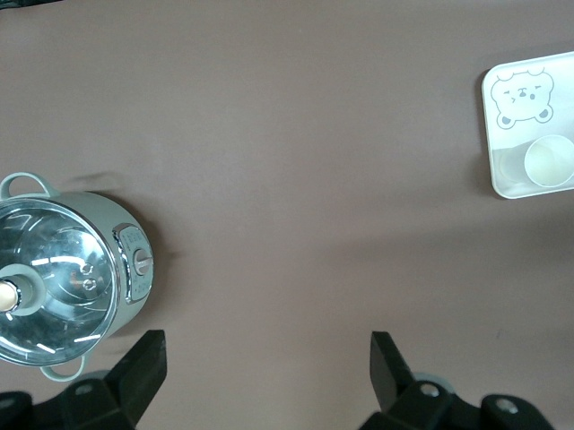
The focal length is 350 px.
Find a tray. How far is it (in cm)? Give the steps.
Location: (505, 169)
Edges: (526, 60), (540, 194)
Size in the image = √((540 - 526)² + (194 - 60)²) = 135 px
Real size ≈ 22.4 cm
Depth = focal length · real size / size in the image = 350 · 22.4 / 135 = 58.1 cm
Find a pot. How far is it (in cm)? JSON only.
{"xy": [63, 277], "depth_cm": 55.7}
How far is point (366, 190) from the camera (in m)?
0.594
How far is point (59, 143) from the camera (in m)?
0.592
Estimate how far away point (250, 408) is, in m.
0.637
